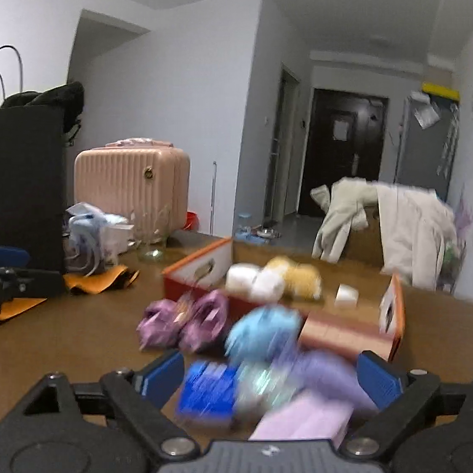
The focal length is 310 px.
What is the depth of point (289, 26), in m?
2.829
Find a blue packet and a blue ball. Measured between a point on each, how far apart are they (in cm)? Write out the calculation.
Blue packet: at (207, 387), depth ~ 29.4 cm
Blue ball: at (262, 333), depth ~ 31.5 cm
Gap in the image plane ~ 7.5 cm
Depth gap = 31.5 - 29.4 = 2.1 cm
Distance = sqrt(gap in the image plane**2 + depth gap**2) = sqrt(7.5**2 + 2.1**2) = 7.8 cm
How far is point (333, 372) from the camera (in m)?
0.269
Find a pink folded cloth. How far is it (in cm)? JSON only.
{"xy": [304, 419], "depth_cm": 25.3}
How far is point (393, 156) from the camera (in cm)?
415.1
